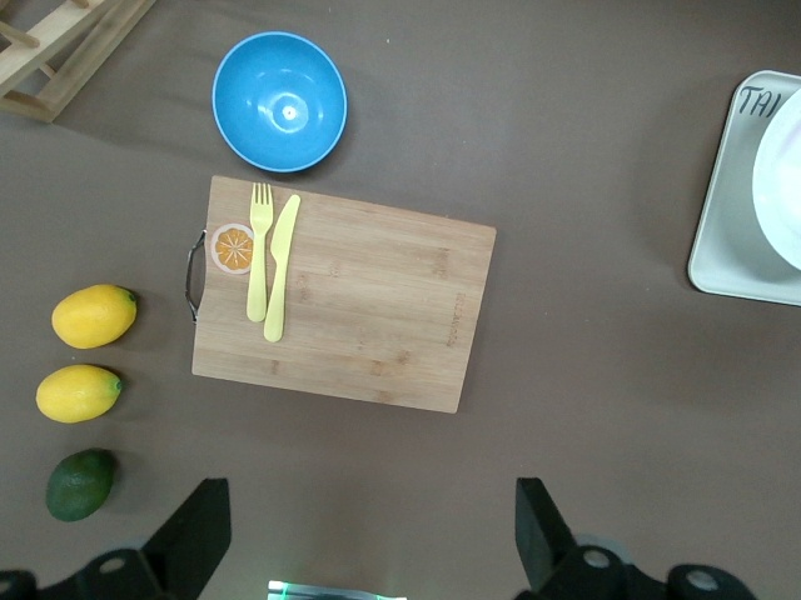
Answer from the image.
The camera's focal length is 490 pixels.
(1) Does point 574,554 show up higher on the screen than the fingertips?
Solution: no
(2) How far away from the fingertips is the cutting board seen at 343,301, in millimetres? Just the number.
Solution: 426
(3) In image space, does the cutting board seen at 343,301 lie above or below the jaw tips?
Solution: above
